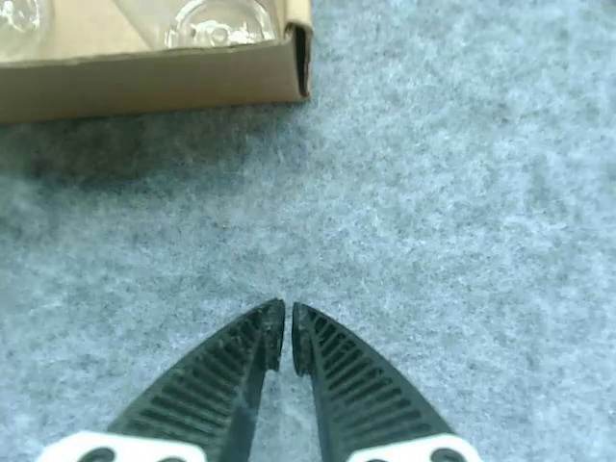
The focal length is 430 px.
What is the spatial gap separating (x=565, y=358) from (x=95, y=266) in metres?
0.149

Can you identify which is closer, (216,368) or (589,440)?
(216,368)

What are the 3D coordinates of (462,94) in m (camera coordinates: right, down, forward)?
(0.048, -0.045, 0.144)

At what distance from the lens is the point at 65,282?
14.0 centimetres

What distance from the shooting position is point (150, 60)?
10.8 centimetres

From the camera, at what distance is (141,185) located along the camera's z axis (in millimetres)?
144

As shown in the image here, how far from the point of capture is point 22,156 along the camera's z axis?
14.7 centimetres

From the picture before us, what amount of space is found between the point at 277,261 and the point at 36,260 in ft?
0.259

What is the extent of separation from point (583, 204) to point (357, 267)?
0.242 feet

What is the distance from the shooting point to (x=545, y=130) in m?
0.141

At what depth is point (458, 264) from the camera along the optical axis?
13.6cm

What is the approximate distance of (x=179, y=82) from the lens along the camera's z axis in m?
0.123

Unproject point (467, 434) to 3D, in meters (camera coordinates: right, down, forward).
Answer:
(0.044, 0.060, 0.129)

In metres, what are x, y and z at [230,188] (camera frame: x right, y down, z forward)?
(-0.029, -0.014, 0.143)

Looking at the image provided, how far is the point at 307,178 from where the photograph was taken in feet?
0.466

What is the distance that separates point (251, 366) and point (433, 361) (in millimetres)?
61

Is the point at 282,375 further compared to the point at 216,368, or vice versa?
the point at 282,375

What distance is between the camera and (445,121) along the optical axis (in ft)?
0.469

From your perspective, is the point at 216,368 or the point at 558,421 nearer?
the point at 216,368

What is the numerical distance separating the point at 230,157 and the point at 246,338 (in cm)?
6.4

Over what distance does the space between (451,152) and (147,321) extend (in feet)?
0.366
